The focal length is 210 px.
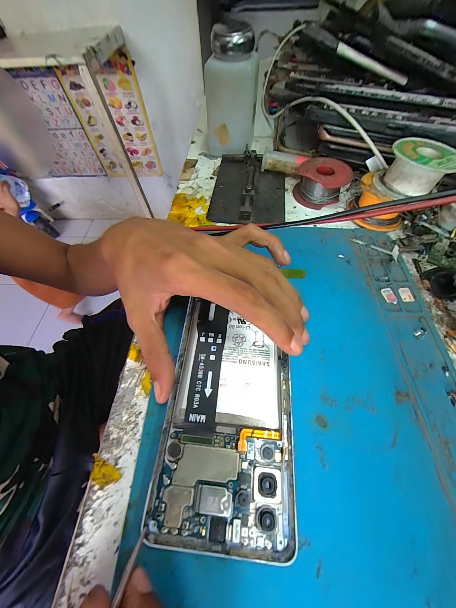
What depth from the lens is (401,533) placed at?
10.4 cm

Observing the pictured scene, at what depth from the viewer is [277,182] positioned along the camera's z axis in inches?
9.65

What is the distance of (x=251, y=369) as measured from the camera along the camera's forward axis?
0.136 metres

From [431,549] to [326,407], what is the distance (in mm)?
70

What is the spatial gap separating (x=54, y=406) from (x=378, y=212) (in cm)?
46.4

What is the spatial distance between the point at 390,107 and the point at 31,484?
1.964 ft

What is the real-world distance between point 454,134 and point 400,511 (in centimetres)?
30.0

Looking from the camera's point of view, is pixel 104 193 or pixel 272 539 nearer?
pixel 272 539

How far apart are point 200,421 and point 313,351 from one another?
8.7 cm

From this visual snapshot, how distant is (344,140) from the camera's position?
0.218 m

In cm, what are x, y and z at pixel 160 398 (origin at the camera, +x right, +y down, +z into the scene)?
(-3.9, 5.5, 12.4)

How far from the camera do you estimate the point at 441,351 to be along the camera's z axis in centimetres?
14.8

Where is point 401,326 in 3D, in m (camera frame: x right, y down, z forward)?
(0.129, 0.016, 0.158)

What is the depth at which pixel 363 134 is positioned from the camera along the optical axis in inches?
8.60

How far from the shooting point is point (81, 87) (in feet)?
3.486

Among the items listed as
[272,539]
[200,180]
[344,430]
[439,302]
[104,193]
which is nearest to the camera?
[272,539]

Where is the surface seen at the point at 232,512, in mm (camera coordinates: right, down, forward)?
(2, 102, 104)

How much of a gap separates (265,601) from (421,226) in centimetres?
28.7

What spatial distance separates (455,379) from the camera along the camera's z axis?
13.8cm

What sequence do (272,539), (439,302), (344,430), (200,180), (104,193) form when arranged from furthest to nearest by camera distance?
1. (104,193)
2. (200,180)
3. (439,302)
4. (344,430)
5. (272,539)

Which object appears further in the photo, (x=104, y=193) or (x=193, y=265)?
(x=104, y=193)

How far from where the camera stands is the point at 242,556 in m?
0.095
